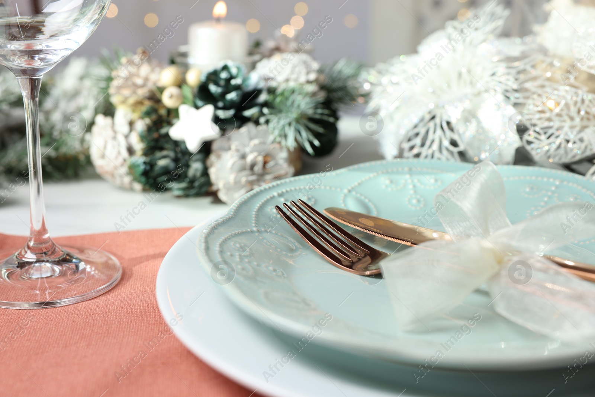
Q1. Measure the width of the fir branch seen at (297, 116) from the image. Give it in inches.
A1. Approximately 1.8 inches

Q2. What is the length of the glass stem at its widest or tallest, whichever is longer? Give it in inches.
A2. Approximately 3.6 inches

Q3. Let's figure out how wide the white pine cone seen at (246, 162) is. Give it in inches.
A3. Approximately 2.0 inches

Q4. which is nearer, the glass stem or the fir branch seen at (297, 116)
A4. The glass stem

